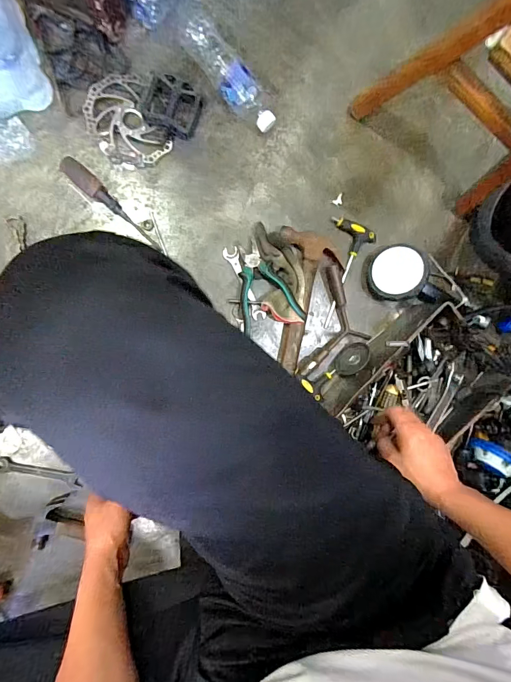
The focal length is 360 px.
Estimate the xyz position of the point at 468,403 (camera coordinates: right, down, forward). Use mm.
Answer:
(435, 128, 742)

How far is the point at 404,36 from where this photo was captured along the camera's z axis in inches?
27.82

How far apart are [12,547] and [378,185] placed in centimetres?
99.8

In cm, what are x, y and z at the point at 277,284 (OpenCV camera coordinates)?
(4.1, -10.7, 68.2)

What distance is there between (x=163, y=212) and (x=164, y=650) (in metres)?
0.641

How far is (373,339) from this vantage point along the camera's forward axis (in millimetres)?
727

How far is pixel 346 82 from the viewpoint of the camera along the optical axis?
2.290 ft

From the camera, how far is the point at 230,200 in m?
0.690

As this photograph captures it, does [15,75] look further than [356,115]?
No

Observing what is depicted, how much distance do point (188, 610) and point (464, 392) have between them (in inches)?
23.63

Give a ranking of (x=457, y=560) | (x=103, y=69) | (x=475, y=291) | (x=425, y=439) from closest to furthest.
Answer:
(x=457, y=560)
(x=425, y=439)
(x=103, y=69)
(x=475, y=291)

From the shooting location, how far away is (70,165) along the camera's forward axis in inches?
24.98

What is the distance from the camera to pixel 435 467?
46.8cm

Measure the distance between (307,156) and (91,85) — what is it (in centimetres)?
40.0

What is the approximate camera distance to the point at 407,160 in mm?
729

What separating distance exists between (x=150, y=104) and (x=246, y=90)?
0.171m

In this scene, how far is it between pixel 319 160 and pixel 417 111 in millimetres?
214

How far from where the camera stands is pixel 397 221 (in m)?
0.740

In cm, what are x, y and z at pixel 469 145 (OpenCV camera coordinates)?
(44.4, -40.5, 75.3)

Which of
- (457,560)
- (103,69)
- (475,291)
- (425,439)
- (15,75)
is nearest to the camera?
(457,560)

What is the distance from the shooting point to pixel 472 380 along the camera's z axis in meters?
0.732

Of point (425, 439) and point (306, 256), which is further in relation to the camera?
point (306, 256)

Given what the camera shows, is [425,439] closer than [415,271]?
Yes
